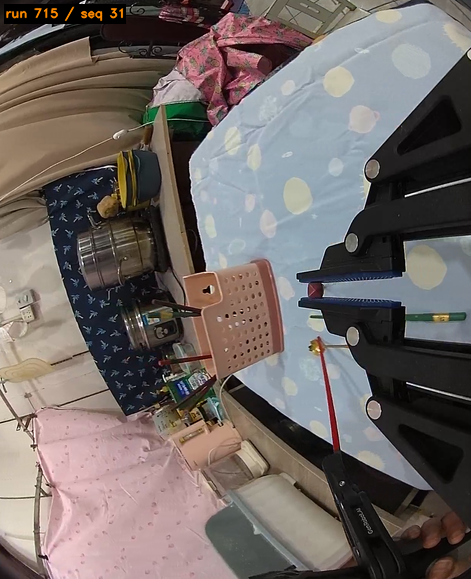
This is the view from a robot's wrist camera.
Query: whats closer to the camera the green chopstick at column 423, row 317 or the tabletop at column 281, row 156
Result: The green chopstick
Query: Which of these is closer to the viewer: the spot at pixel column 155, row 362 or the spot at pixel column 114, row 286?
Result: The spot at pixel column 114, row 286
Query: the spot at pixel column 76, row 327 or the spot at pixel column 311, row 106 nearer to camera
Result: The spot at pixel column 311, row 106
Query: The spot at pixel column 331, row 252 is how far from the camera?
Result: 8.9 centimetres
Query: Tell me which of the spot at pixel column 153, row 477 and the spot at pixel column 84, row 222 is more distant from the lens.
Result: The spot at pixel column 84, row 222
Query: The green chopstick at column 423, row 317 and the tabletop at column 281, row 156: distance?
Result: 29.0 centimetres
